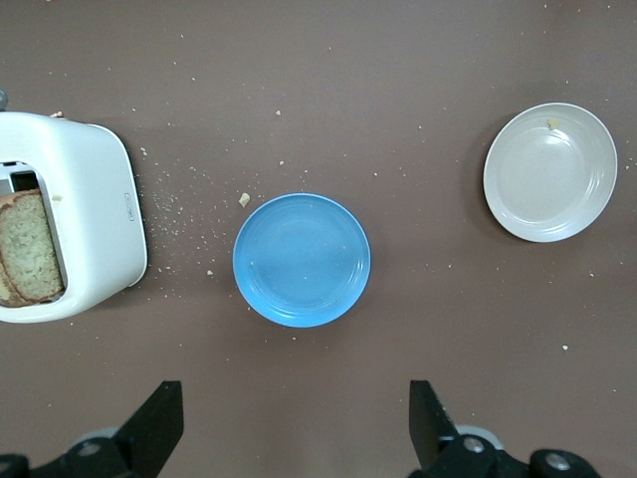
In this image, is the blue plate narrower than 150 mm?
no
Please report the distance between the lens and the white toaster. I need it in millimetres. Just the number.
414
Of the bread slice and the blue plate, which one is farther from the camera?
blue plate
